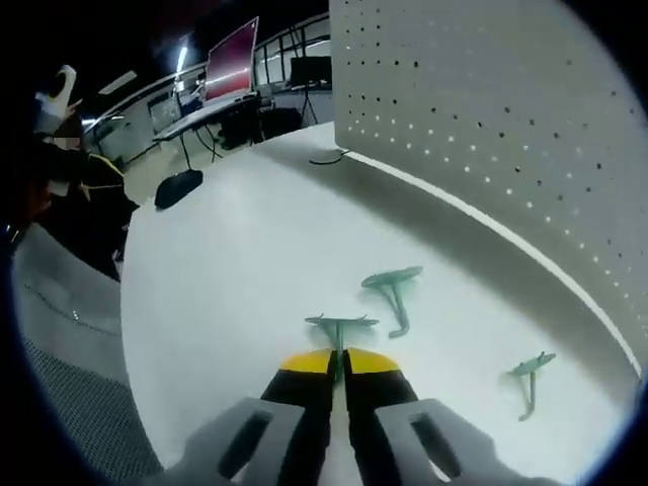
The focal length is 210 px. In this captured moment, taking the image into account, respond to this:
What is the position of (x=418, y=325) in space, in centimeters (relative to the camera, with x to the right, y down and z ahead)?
(5.5, 5.2, 13.0)

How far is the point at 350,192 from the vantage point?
0.24 m

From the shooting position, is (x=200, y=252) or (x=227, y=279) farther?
(x=200, y=252)

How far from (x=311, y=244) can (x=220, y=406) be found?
150 mm

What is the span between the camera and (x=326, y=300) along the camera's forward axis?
0.490ft

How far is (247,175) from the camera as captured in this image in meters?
0.30

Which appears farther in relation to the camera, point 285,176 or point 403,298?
point 285,176

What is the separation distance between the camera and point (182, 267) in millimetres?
177

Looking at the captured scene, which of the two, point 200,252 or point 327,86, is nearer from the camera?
point 200,252

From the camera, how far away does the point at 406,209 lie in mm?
218

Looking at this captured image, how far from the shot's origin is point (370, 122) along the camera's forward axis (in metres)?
0.25

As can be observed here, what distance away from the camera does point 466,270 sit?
6.21 inches

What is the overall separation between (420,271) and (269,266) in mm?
120

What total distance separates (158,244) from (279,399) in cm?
26.4

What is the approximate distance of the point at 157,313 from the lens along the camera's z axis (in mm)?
139

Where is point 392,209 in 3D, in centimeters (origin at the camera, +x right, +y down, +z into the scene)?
(5.9, -4.2, 21.9)

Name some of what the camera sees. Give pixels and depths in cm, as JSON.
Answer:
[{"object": "green hook", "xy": [340, 326], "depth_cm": 13.3}, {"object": "white perforated mounting plate", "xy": [486, 111], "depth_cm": 13.1}, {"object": "white table", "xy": [223, 294], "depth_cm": 15.5}]

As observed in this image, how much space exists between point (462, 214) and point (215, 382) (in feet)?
0.91
